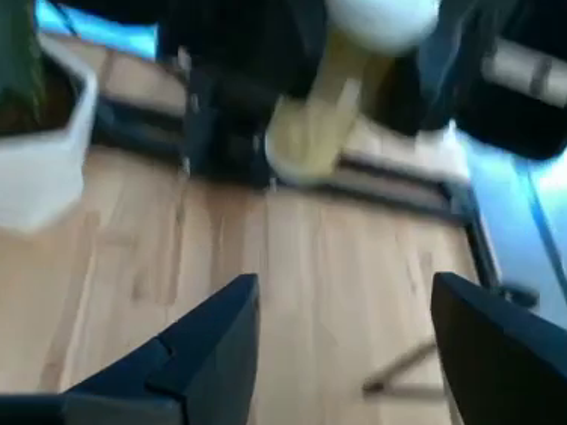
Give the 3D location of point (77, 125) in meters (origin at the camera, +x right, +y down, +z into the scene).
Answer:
(-0.168, -0.071, 0.406)

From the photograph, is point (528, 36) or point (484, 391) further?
point (528, 36)

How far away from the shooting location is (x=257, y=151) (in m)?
0.591

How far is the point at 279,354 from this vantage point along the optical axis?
50.3 centimetres

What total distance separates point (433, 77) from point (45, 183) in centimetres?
40.7

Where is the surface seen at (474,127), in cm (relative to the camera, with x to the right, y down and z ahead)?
(6.7, -3.0, 16.7)

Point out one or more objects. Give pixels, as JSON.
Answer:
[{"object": "yellow bottle", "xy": [347, 65]}]

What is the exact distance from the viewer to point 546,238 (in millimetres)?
2212

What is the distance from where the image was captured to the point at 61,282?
468 mm

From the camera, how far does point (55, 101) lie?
42.6 cm

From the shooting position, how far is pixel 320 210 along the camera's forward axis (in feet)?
2.086

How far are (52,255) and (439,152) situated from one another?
58.2 centimetres

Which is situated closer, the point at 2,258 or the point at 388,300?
the point at 2,258

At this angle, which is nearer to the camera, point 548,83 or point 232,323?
point 232,323

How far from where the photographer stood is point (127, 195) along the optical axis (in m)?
0.546

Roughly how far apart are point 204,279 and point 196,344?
45.8cm

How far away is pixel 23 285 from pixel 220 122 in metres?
0.265

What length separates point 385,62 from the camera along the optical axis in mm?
120
